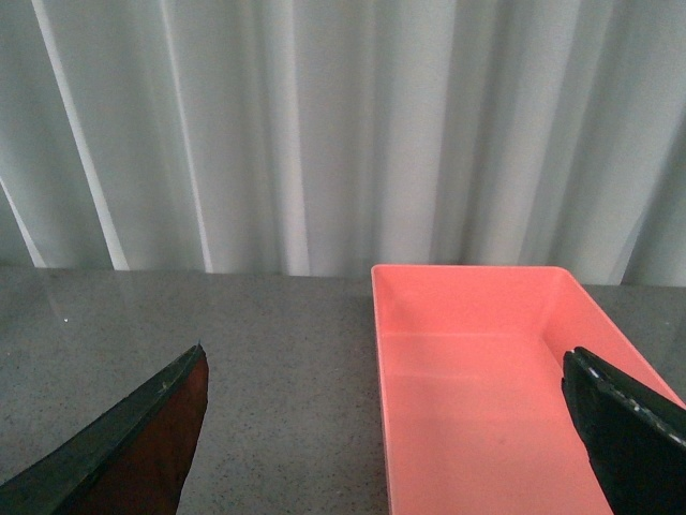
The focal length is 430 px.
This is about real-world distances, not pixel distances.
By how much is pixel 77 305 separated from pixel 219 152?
1.022 feet

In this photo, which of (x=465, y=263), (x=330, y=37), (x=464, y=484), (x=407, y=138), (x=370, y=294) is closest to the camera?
(x=464, y=484)

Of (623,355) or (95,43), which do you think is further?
(95,43)

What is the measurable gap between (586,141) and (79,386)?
0.738m

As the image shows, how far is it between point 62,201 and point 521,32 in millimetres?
731

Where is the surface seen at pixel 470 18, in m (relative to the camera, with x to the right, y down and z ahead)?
(0.157, -0.302, 0.523)

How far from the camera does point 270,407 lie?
467mm

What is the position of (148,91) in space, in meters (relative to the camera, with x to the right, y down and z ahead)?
(-0.278, -0.245, 0.606)

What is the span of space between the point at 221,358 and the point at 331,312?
6.53 inches

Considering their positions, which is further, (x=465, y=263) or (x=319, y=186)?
(x=465, y=263)

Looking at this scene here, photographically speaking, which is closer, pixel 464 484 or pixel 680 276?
pixel 464 484

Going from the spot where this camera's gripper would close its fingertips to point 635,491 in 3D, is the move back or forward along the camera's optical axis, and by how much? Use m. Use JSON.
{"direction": "back", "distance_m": 0.022}

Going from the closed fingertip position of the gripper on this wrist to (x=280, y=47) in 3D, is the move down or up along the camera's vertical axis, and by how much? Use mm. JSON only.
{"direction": "up", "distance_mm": 296}

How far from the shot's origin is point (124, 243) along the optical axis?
70.1cm

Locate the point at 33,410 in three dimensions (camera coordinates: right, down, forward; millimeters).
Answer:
(-339, 162, 464)

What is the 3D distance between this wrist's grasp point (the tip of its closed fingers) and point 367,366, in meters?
0.433

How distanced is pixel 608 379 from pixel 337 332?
0.502 metres

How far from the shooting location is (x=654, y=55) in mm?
516

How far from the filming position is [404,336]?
0.563 metres

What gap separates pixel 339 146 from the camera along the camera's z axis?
0.619m

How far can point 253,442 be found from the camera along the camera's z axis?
0.428 meters

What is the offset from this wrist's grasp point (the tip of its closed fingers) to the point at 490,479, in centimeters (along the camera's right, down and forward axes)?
(12.8, 17.7, 29.0)

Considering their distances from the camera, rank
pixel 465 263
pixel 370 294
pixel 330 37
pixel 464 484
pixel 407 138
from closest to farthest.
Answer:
pixel 464 484, pixel 330 37, pixel 407 138, pixel 370 294, pixel 465 263

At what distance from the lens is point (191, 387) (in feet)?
0.299

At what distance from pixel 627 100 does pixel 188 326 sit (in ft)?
2.167

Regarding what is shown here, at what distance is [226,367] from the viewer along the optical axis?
1.706 ft

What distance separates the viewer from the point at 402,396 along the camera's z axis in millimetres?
478
